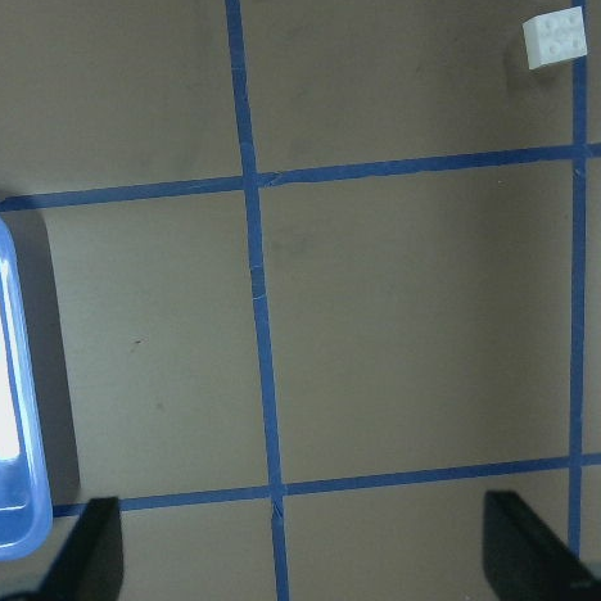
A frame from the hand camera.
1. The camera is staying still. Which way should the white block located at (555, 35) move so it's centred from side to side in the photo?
left
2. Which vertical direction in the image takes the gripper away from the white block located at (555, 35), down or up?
down
